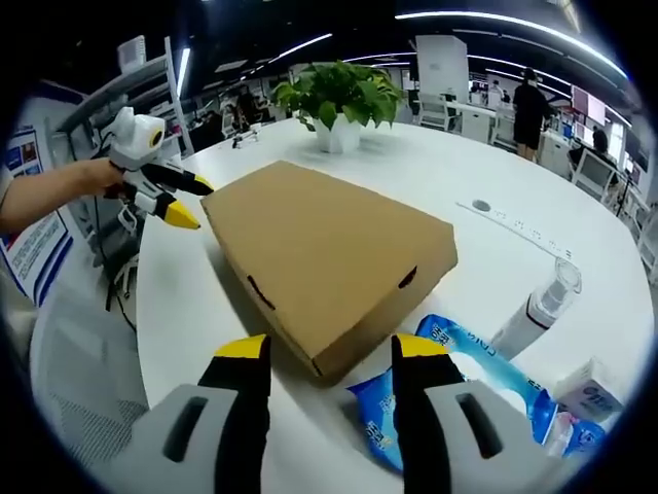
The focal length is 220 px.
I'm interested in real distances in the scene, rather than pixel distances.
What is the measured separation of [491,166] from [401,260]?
60.5 cm

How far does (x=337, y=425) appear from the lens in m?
0.133

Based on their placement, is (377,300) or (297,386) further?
(297,386)

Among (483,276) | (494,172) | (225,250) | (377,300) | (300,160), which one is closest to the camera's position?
(377,300)

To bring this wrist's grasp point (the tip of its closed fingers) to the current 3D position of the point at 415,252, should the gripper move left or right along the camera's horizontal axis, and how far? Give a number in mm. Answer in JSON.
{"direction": "right", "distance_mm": 51}

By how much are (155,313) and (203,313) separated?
101 mm

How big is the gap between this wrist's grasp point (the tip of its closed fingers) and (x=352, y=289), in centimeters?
2.7

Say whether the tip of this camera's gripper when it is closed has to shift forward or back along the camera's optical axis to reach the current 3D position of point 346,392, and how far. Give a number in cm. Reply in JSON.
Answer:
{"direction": "forward", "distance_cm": 2.9}

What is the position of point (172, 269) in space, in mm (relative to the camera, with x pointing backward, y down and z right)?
(-312, 46, -283)

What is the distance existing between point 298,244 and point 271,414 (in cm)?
15.6

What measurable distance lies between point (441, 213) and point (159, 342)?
1.559 ft

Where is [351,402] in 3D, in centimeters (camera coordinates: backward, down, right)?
(-14.8, 13.7, 1.8)

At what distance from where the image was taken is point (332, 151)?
633mm

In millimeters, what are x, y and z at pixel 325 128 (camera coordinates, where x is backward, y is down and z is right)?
(-581, -343, -13)

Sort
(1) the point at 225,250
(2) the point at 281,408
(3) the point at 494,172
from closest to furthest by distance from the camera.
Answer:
1. (2) the point at 281,408
2. (1) the point at 225,250
3. (3) the point at 494,172

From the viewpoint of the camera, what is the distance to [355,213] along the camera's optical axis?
0.194 metres

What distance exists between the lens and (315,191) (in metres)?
0.238

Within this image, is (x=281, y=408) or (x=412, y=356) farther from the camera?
(x=281, y=408)

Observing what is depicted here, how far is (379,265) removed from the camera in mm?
144

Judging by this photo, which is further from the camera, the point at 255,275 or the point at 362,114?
the point at 362,114

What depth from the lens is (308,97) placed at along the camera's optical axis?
49.0 cm

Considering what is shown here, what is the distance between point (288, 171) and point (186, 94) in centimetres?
699.7

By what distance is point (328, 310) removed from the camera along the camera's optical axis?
0.123 metres

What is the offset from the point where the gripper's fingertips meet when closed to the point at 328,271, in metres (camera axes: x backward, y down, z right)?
(-0.019, -0.036, -0.012)

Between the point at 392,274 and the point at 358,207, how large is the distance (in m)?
0.086

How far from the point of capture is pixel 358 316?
0.384ft

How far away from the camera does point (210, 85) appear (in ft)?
14.344
